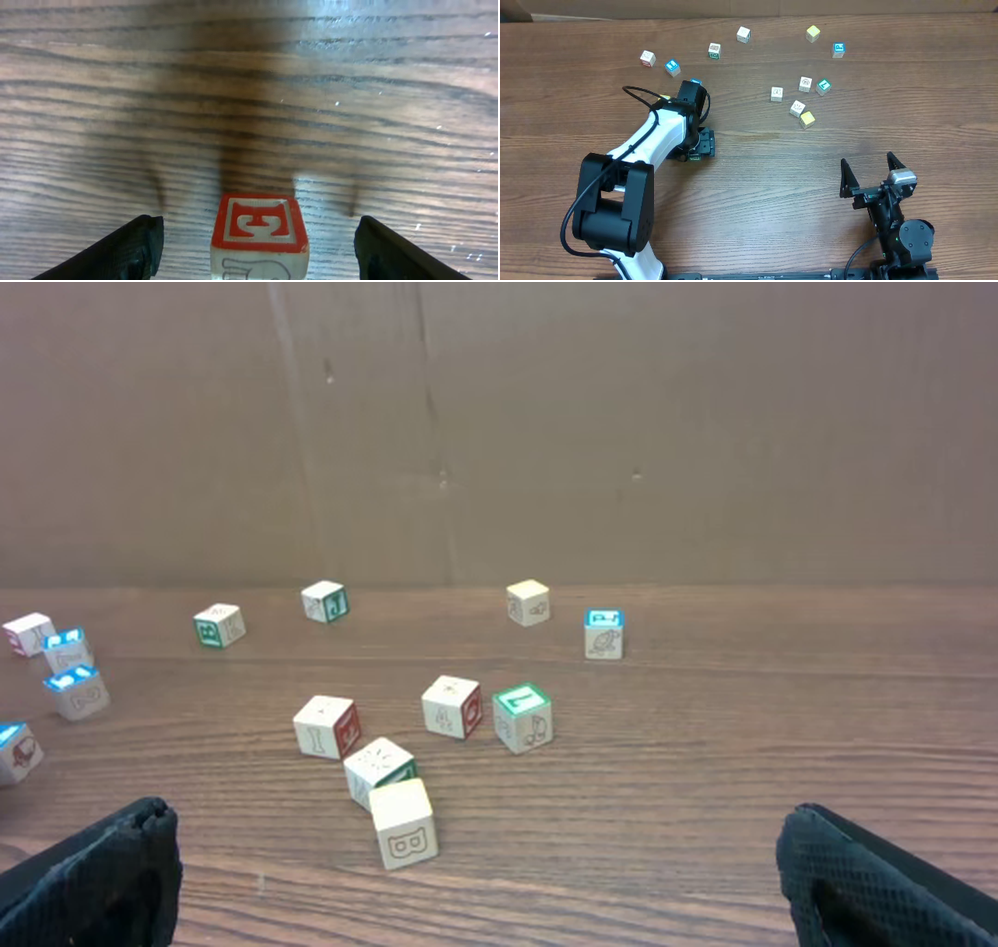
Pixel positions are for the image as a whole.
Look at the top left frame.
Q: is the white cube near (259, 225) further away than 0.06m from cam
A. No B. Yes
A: B
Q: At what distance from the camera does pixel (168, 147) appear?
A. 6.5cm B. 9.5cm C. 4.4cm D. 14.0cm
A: B
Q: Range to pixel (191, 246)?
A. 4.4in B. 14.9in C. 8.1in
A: A
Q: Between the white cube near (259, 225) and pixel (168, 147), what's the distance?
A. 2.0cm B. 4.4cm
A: B
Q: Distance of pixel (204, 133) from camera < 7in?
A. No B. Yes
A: B
